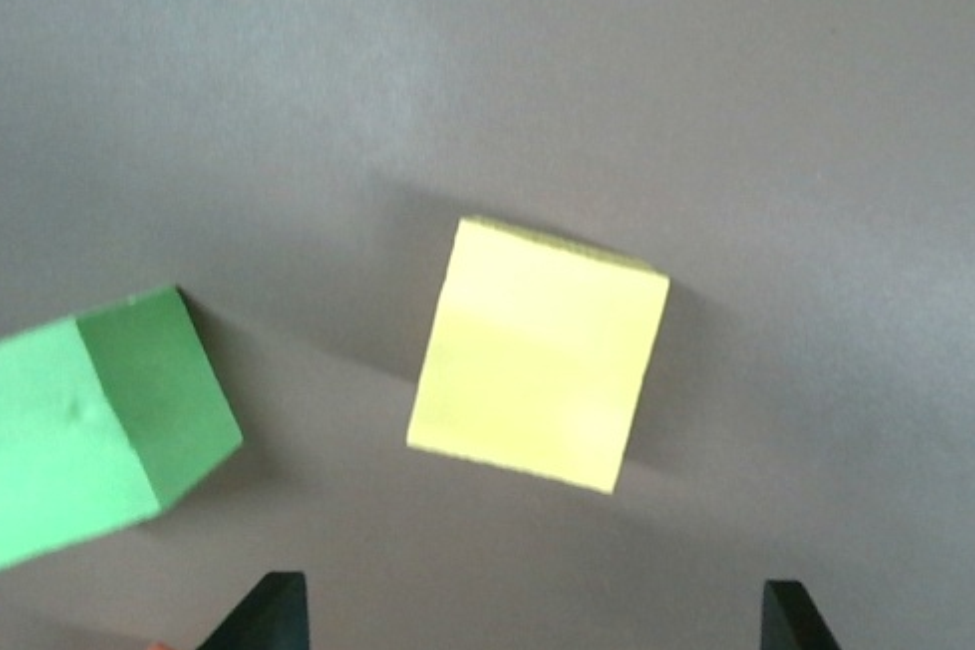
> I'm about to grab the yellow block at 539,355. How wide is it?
2.3 inches
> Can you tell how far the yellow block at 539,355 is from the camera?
8.3 inches
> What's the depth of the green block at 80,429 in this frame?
8.3 inches
